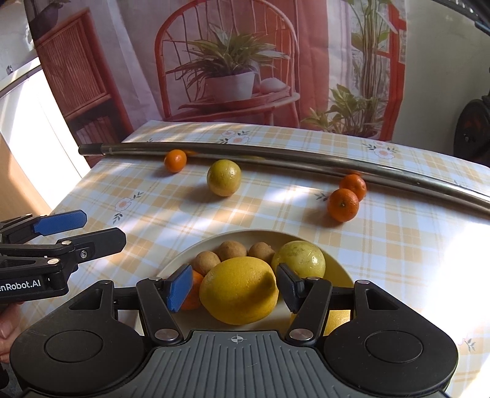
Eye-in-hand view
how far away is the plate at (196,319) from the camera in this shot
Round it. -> approx. 19cm
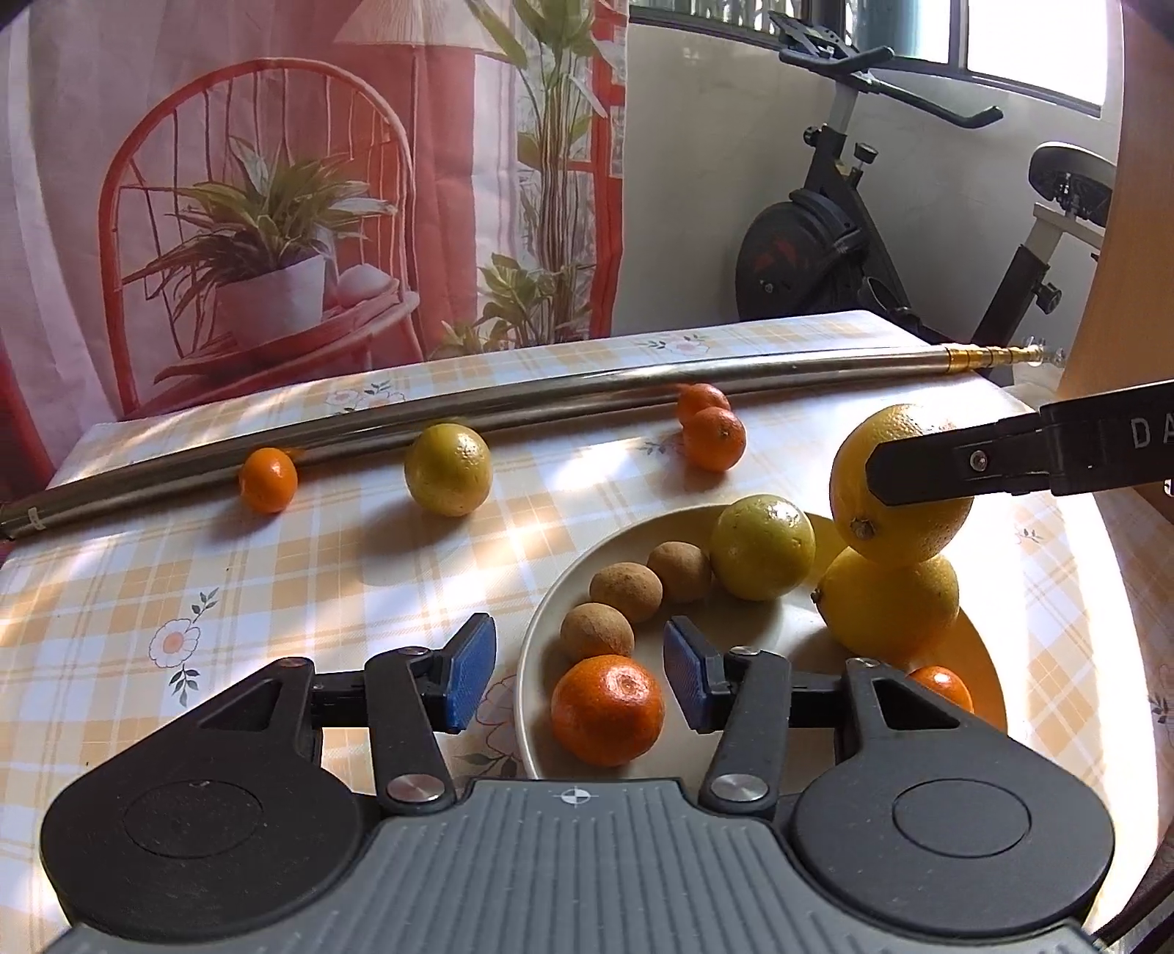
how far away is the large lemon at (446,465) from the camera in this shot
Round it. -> approx. 27cm
